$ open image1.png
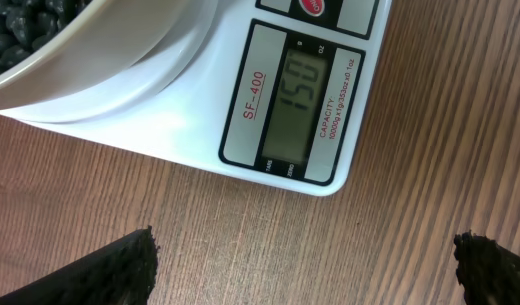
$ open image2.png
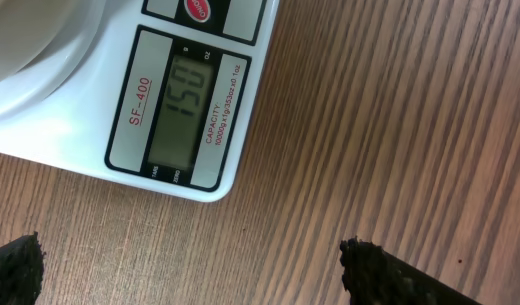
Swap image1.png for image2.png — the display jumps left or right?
Left.
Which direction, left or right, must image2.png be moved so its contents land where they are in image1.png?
Right.
